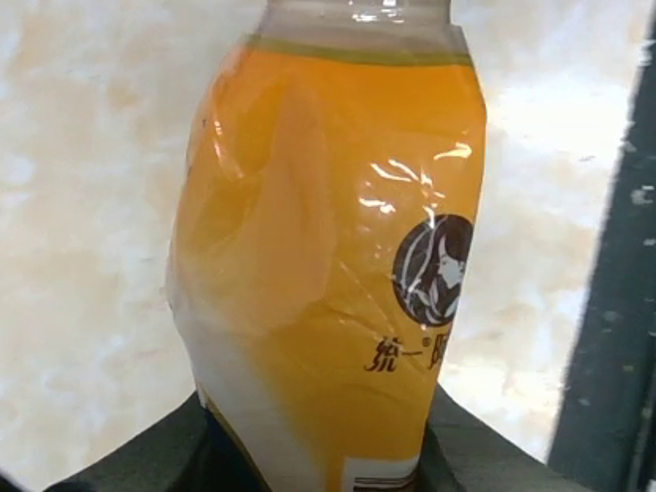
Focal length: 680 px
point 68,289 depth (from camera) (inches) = 11.3
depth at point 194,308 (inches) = 3.5
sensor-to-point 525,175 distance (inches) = 11.0
